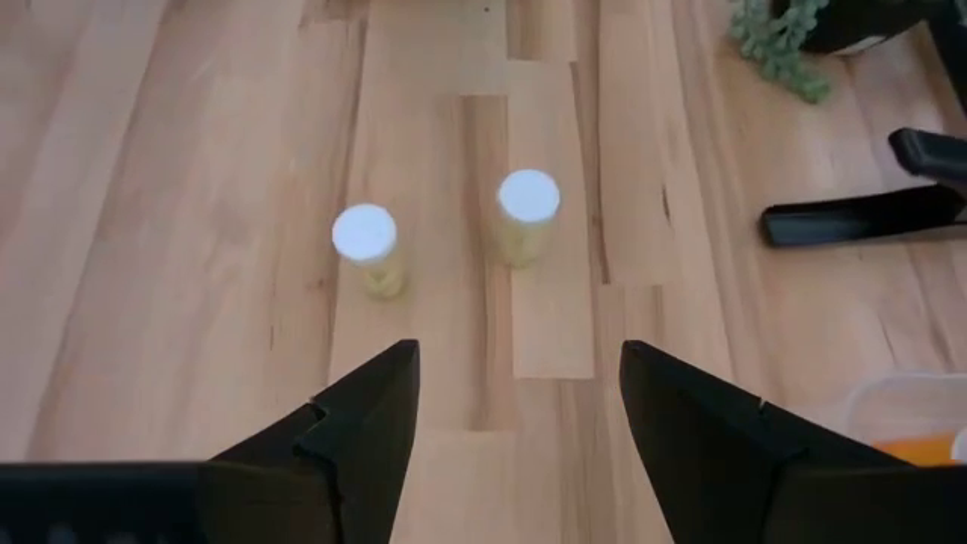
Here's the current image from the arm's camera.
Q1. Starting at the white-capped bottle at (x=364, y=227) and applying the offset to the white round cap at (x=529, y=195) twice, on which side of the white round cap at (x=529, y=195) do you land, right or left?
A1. right

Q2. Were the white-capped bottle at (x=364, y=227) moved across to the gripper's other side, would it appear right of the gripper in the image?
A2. yes

